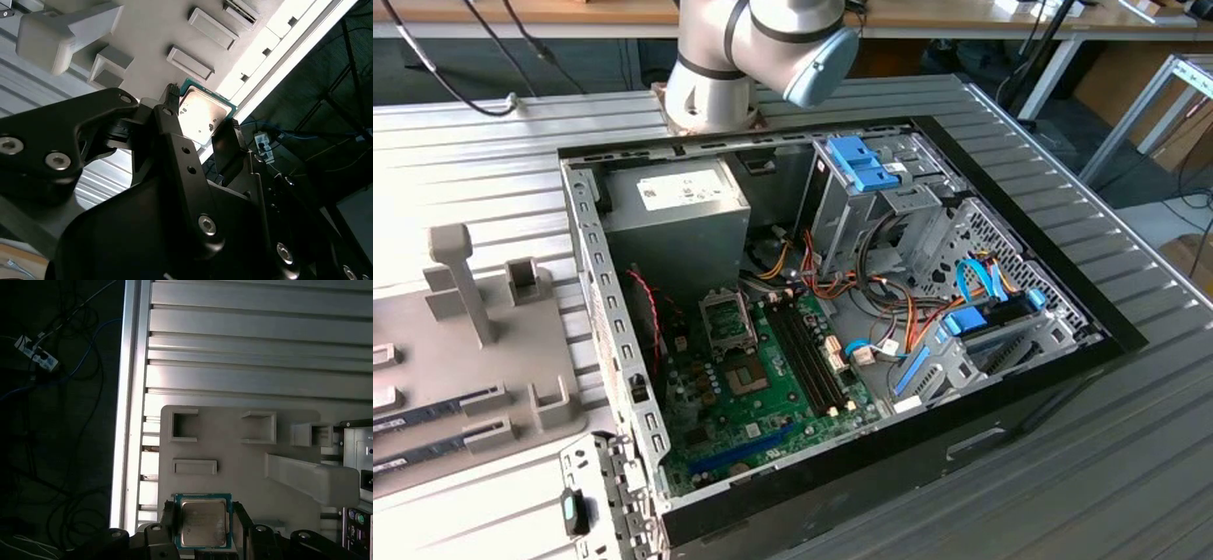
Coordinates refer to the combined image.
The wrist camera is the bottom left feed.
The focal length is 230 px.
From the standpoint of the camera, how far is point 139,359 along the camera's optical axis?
32.0 centimetres

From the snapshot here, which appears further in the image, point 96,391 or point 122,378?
point 96,391

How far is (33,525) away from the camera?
1142mm

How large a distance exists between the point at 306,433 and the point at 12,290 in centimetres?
154.5

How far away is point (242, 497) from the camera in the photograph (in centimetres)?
30.6

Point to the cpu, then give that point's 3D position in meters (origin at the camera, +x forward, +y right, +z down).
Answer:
[203, 525], at (0.149, 0.011, 0.067)

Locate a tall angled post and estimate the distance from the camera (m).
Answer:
(312, 479), 0.187 m

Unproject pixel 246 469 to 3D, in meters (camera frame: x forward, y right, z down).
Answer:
(0.308, 0.080, 0.062)

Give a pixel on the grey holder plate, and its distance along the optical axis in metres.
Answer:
(245, 455), 0.309 metres

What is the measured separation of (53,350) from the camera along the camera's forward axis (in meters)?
1.174

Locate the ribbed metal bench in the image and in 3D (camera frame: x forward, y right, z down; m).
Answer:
(245, 350), at (0.324, 0.083, -0.103)

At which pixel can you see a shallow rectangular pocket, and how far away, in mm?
(195, 466), 298 mm

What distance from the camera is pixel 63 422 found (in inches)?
45.66

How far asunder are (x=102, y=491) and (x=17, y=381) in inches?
27.23

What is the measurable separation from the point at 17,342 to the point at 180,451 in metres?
1.263

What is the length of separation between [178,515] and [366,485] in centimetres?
26.5

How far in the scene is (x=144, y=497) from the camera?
0.312 metres

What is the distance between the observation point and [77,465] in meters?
1.152

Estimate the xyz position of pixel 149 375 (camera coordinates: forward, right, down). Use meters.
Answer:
(0.319, -0.050, -0.066)

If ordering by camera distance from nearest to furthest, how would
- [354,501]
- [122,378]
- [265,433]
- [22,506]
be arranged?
[354,501], [265,433], [122,378], [22,506]

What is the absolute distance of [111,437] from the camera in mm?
1160
